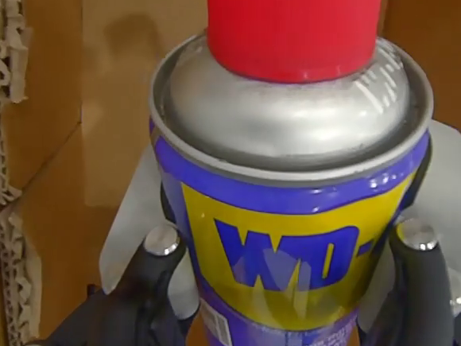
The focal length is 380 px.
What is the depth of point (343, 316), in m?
0.105
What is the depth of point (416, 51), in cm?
26.9
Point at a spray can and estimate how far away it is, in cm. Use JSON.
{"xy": [291, 123], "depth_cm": 7.3}
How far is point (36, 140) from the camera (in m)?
0.136
